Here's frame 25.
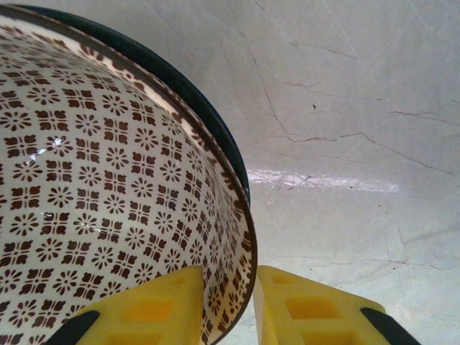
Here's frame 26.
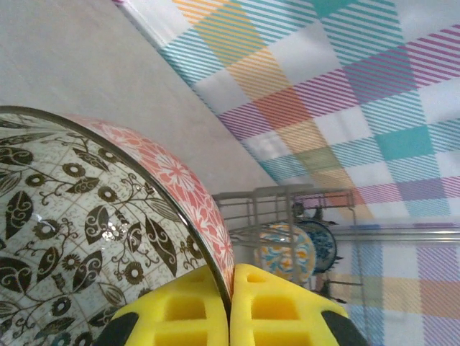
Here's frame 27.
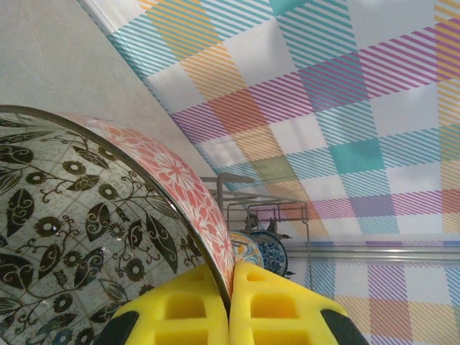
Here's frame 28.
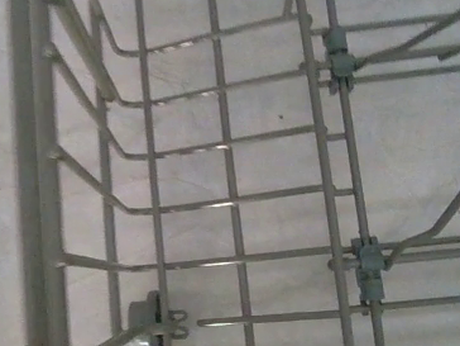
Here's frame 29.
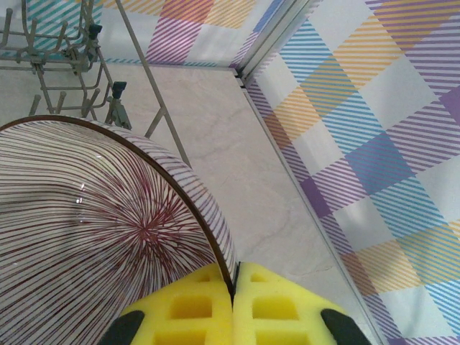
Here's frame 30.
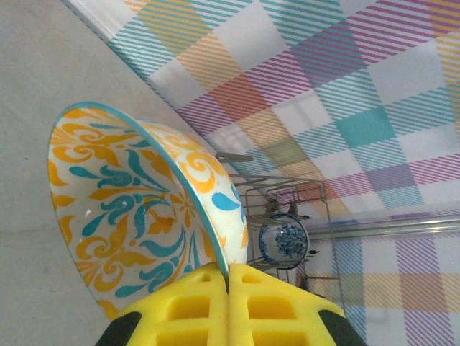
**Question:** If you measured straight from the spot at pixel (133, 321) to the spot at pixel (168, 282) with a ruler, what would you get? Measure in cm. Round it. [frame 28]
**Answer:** 4

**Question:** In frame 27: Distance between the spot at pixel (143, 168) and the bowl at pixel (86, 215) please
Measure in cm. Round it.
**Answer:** 9

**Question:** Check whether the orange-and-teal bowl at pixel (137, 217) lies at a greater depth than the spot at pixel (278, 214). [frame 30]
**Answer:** nope

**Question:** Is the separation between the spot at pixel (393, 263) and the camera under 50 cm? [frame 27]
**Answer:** nope

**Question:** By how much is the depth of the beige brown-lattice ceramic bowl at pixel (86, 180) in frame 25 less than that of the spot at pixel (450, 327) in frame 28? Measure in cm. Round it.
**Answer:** 15

